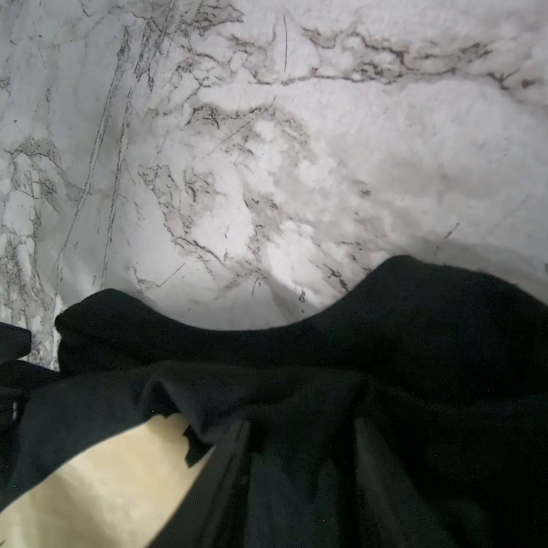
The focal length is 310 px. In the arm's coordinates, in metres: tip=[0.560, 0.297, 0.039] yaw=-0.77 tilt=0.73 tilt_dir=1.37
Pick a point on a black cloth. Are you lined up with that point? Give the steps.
Black cloth: at (438, 355)
Going straight down, the gripper lands at: (306, 441)
Gap right in the picture: about 0.038 m
Gap up in the picture: about 0.024 m
Picture right, in the arm's axes = (cos(yaw), sin(yaw)) = (cos(-0.77), sin(-0.77)) = (0.718, -0.696)
Picture up, in the arm's axes = (-sin(yaw), cos(yaw)) = (0.696, 0.718)
Move = gap right * picture right + gap up * picture up = 0.038 * (0.718, -0.696) + 0.024 * (0.696, 0.718) = (0.044, -0.009) m
Target = tip + move = (0.560, 0.297) + (0.044, -0.009) = (0.604, 0.288) m
Distance to move = sqrt(0.044^2 + (-0.009)^2) = 0.045 m
Lined up (within 0.02 m)? 0.045 >= 0.02, so no
